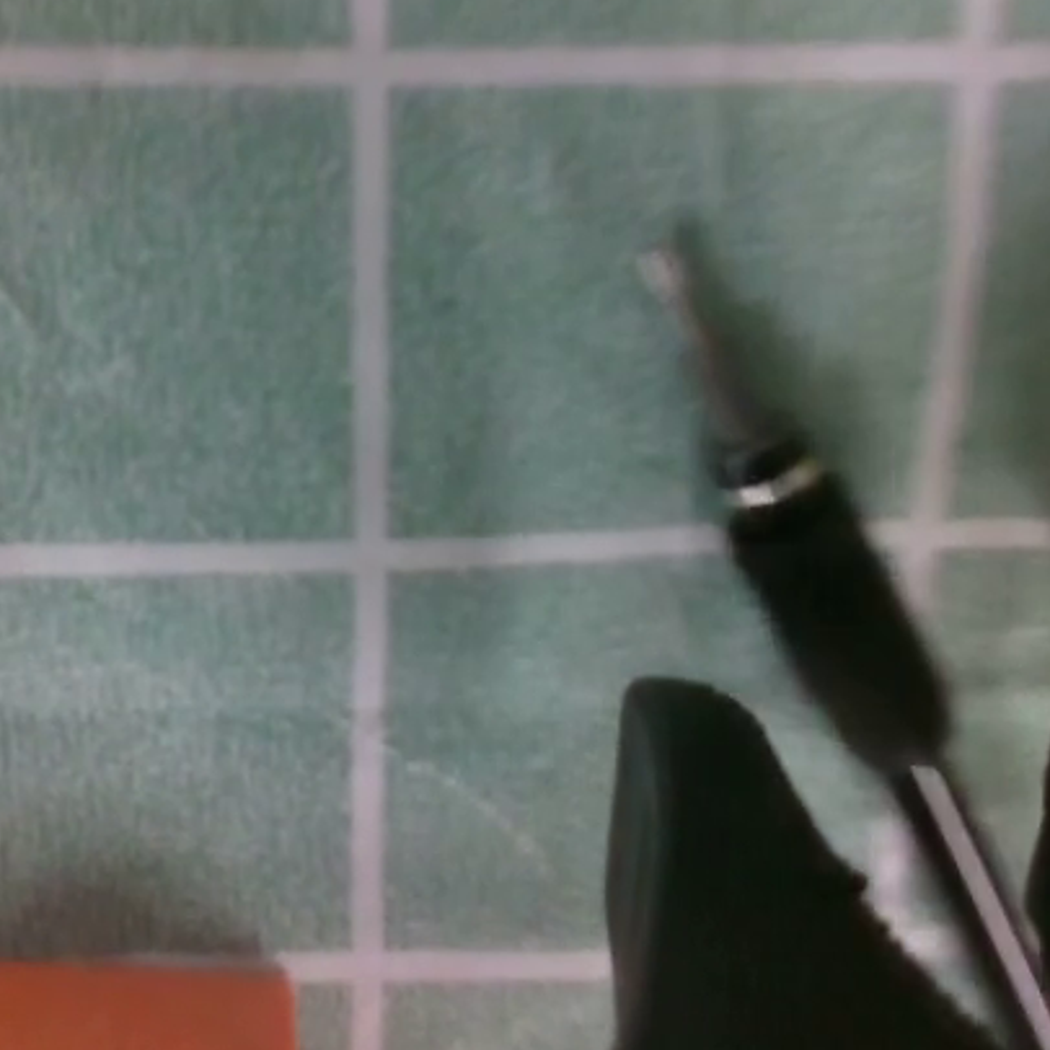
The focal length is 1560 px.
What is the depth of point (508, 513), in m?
0.135
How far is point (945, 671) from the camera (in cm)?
13.9
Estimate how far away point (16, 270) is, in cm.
12.9
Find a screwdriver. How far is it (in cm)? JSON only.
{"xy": [800, 546], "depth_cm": 13.1}
